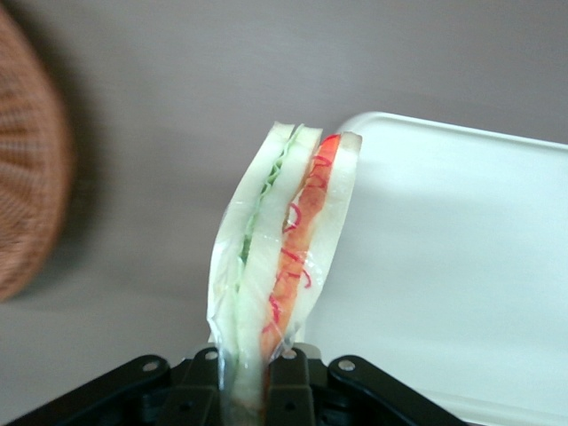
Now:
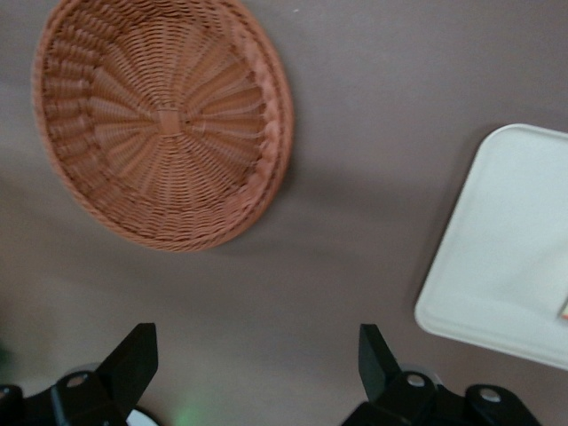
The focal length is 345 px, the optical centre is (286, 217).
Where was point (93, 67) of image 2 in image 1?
out of view
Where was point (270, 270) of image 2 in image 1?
[105, 327]
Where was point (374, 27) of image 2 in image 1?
out of view
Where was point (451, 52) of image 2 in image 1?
[282, 26]
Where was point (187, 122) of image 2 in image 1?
out of view
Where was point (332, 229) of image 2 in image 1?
[173, 268]
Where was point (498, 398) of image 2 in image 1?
on the gripper
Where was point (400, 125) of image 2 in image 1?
[235, 126]
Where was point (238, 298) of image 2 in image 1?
[71, 367]
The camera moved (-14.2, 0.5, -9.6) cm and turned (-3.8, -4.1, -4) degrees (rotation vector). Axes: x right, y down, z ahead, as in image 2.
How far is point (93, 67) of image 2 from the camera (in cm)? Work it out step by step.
Match in image 1: out of view, so can't triangulate
Depth by eye ≈ 39.4 cm
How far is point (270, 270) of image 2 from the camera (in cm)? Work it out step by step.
Match in image 1: (105, 327)
Lens distortion: small
Without the rotation = (105, 327) rotated by (3.8, 4.1, 4) degrees = (132, 288)
Parallax in x = 132 − 270 = -138 px
Pixels from centre = 132 − 286 = -154 px
Depth = (focal length × move right − pixels from centre × move ahead) ÷ parallax = (345 × (-14.2) − (-154) × (-9.6)) ÷ (-138) = (-4899 − 1478.4) ÷ (-138) = -6377.4 ÷ (-138) = 46.2 cm
